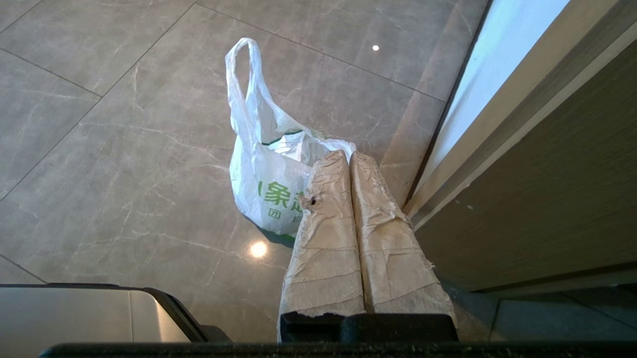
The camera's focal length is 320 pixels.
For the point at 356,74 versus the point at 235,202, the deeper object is the point at 356,74.
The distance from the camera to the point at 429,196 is 18.0 inches.
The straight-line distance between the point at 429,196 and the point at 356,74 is 21.8 inches.
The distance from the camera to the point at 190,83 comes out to 34.4 inches.
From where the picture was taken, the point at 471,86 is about 23.8 inches away.
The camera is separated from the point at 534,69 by 10.0 inches.
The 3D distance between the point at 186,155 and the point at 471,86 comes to 25.5 inches.
